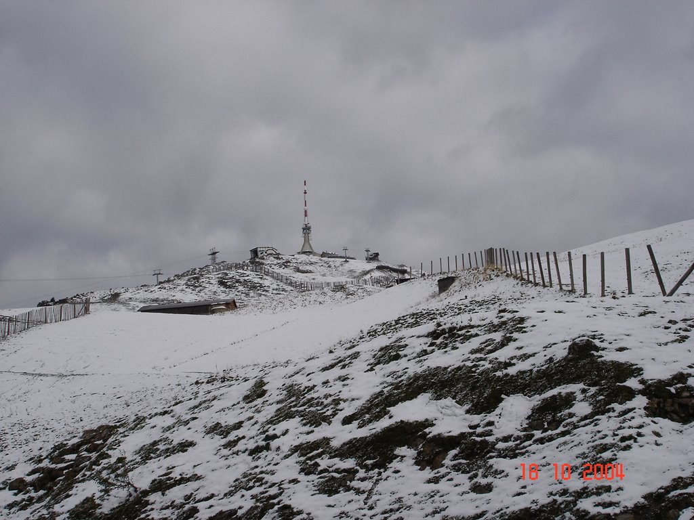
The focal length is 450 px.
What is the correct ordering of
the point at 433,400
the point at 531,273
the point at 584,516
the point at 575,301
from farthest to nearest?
the point at 531,273
the point at 575,301
the point at 433,400
the point at 584,516

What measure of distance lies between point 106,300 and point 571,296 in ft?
256

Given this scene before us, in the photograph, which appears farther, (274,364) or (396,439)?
(274,364)

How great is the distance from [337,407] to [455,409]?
114 inches

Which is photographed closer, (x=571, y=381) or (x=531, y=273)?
(x=571, y=381)

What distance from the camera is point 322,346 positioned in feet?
70.4

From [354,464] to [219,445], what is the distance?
4133 millimetres

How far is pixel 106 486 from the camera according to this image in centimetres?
975

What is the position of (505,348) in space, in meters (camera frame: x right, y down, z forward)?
(3.44, 1.91, 9.75)

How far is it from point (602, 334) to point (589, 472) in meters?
4.26

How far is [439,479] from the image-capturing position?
6414mm

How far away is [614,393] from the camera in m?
6.85

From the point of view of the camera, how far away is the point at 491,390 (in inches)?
326

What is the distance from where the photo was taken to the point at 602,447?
18.8 feet

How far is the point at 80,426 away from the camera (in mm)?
15523

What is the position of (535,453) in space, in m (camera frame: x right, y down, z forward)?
(2.58, 2.65, 6.16)

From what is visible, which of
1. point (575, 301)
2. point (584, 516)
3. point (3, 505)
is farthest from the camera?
point (575, 301)

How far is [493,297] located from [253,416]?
12.1m

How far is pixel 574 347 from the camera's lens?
27.5 feet

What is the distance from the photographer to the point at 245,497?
7.67 meters

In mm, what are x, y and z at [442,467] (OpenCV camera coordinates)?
(1417, 3092, 6707)

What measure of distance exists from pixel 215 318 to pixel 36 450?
1170 inches

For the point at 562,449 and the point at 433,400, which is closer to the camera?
the point at 562,449
